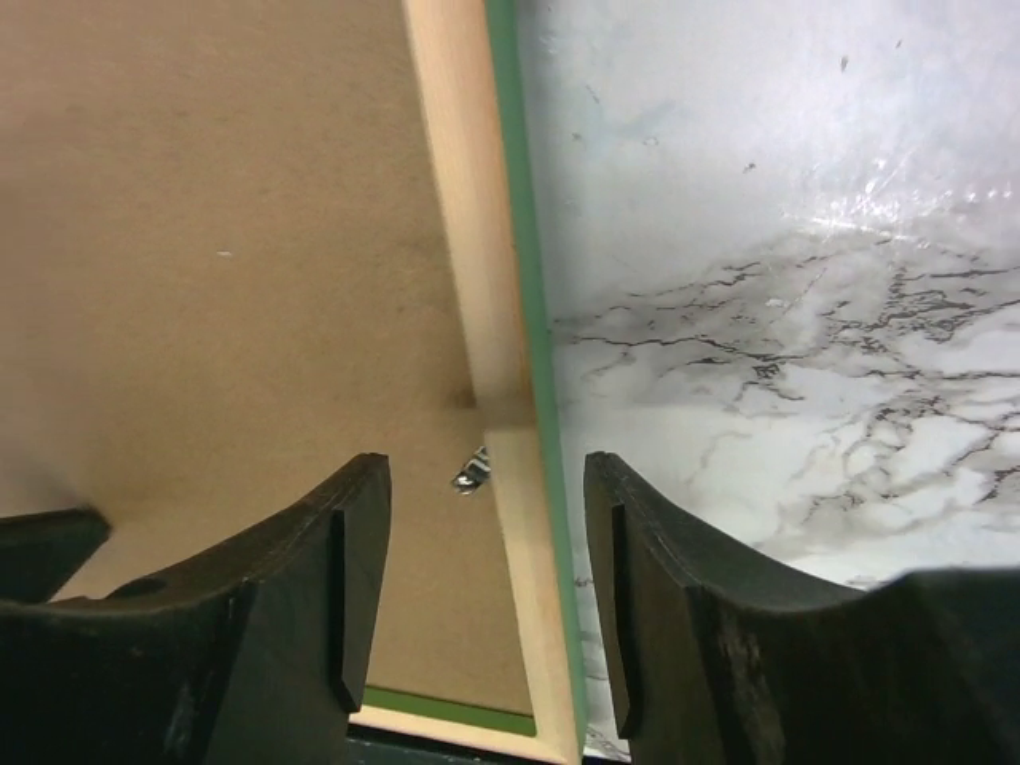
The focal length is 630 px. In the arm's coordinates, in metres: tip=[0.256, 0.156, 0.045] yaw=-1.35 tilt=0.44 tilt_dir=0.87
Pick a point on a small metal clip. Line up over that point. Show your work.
Small metal clip: at (475, 470)
Where the gripper would land: (504, 438)
Error right in the picture ≈ -0.011 m
Error up in the picture ≈ -0.019 m
Picture right, in the arm's axes = (cos(yaw), sin(yaw)) = (cos(-1.35), sin(-1.35)) = (0.219, -0.976)
Picture up, in the arm's axes = (-sin(yaw), cos(yaw)) = (0.976, 0.219)
Move = error right * picture right + error up * picture up = -0.011 * (0.219, -0.976) + (-0.019) * (0.976, 0.219) = (-0.021, 0.007) m
Target = tip + move = (0.256, 0.156) + (-0.021, 0.007) = (0.235, 0.163) m
Length of the move = sqrt((-0.021)^2 + 0.007^2) = 0.022 m
Lined up already (within 0.02 m)? 0.022 >= 0.02, so no
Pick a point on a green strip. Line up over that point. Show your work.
Green strip: at (515, 118)
Where the gripper would land: (504, 438)
Error right in the picture ≈ 0.002 m
Error up in the picture ≈ 0.075 m
Picture right, in the arm's axes = (cos(yaw), sin(yaw)) = (cos(-1.35), sin(-1.35)) = (0.219, -0.976)
Picture up, in the arm's axes = (-sin(yaw), cos(yaw)) = (0.976, 0.219)
Move = error right * picture right + error up * picture up = 0.002 * (0.219, -0.976) + 0.075 * (0.976, 0.219) = (0.074, 0.014) m
Target = tip + move = (0.256, 0.156) + (0.074, 0.014) = (0.330, 0.170) m
Length of the move = sqrt(0.074^2 + 0.014^2) = 0.075 m
Lined up already (within 0.02 m)? 0.075 >= 0.02, so no
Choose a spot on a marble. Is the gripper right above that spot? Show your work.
Marble: at (776, 182)
Where the gripper would land: (504, 438)
Error right in the picture ≈ 0.056 m
Error up in the picture ≈ 0.063 m
Picture right, in the arm's axes = (cos(yaw), sin(yaw)) = (cos(-1.35), sin(-1.35)) = (0.219, -0.976)
Picture up, in the arm's axes = (-sin(yaw), cos(yaw)) = (0.976, 0.219)
Move = error right * picture right + error up * picture up = 0.056 * (0.219, -0.976) + 0.063 * (0.976, 0.219) = (0.074, -0.041) m
Target = tip + move = (0.256, 0.156) + (0.074, -0.041) = (0.330, 0.115) m
Length of the move = sqrt(0.074^2 + (-0.041)^2) = 0.085 m
Lined up (within 0.02 m)? 0.085 >= 0.02, so no
